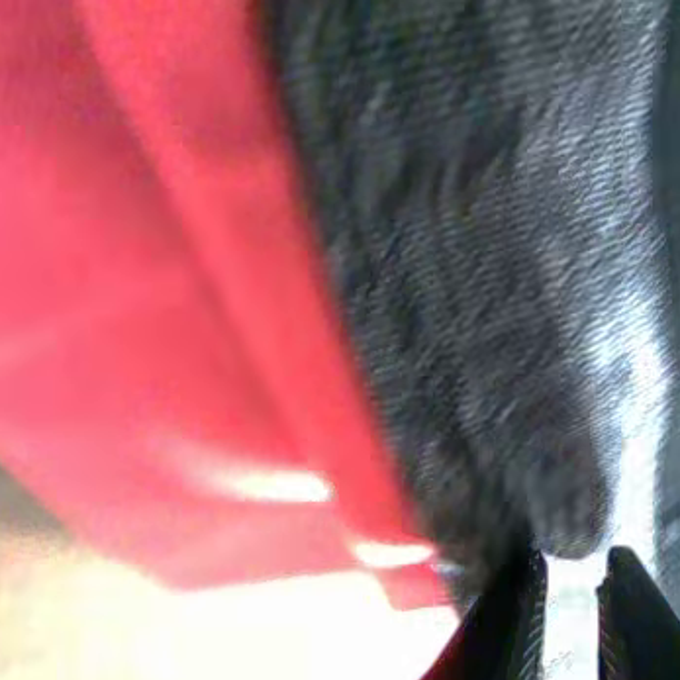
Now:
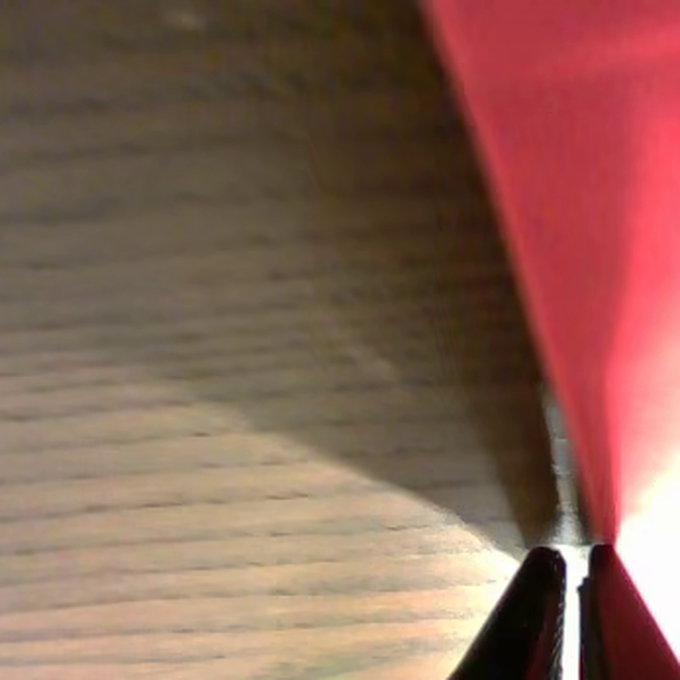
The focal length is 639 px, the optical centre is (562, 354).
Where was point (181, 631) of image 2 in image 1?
out of view
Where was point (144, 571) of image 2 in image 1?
out of view
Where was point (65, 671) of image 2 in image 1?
out of view
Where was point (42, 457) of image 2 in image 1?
out of view
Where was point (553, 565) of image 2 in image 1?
on the gripper
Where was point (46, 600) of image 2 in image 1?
out of view
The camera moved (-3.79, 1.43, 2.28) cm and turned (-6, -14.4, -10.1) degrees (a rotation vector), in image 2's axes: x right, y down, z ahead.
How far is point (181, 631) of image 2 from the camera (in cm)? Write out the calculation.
Match in image 1: out of view, so can't triangulate
Estimated depth ≈ 10.4 cm
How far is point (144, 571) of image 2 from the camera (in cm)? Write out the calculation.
Match in image 1: out of view, so can't triangulate
Estimated depth ≈ 9.3 cm
